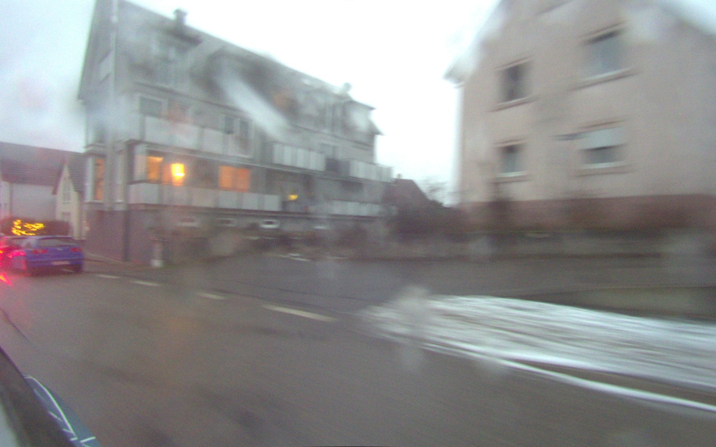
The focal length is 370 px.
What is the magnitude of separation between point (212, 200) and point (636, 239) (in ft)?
55.2

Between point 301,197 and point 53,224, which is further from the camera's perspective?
point 53,224

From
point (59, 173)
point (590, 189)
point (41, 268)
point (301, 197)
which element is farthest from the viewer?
point (59, 173)

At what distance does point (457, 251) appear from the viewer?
1105 centimetres

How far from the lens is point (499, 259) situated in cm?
1047

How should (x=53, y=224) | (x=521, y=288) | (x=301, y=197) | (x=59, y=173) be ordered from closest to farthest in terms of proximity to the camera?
(x=521, y=288)
(x=301, y=197)
(x=53, y=224)
(x=59, y=173)

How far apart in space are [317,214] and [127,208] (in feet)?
33.5

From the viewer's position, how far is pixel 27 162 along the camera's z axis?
36.3 metres

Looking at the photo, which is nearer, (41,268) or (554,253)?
(554,253)

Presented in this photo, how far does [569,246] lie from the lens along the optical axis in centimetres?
980

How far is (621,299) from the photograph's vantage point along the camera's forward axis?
5.76 metres

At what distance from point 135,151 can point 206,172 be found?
380cm

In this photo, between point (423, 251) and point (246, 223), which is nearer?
point (423, 251)

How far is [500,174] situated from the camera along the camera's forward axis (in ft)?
43.7

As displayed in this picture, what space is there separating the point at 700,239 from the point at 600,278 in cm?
403

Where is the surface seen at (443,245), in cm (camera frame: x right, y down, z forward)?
(277, 68, 1124)

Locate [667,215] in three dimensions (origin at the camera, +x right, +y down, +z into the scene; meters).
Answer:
(7.75, -0.16, 9.16)

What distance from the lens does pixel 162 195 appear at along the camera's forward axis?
55.0ft

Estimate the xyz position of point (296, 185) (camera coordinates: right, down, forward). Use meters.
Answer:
(-3.77, -2.40, 25.21)

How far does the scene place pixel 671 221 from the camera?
907 centimetres

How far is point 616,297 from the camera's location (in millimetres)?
5777

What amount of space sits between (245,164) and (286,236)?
463 centimetres

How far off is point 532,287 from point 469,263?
11.6 ft
